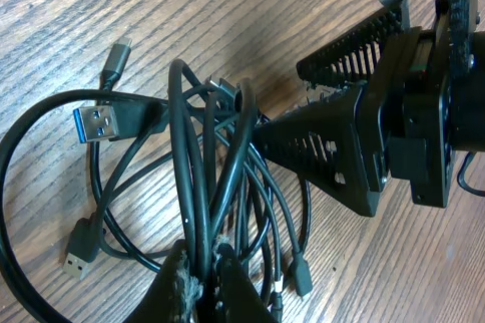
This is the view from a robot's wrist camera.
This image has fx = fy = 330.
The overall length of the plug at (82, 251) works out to 3 cm.
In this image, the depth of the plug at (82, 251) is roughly 17 cm.
